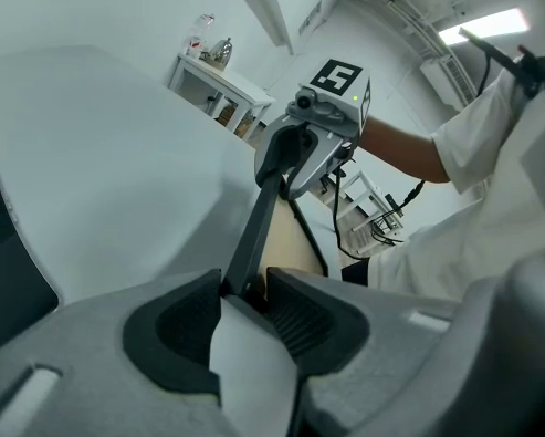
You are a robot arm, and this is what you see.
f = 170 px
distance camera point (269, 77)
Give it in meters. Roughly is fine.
That's 2.44 m.
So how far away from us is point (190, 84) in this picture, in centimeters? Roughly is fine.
Roughly 92 cm.
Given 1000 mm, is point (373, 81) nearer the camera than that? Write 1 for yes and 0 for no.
0
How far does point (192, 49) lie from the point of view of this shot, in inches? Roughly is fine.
I'd estimate 24 in.
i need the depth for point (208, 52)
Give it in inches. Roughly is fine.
Its depth is about 30 in.
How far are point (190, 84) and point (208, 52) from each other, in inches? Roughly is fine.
11 in
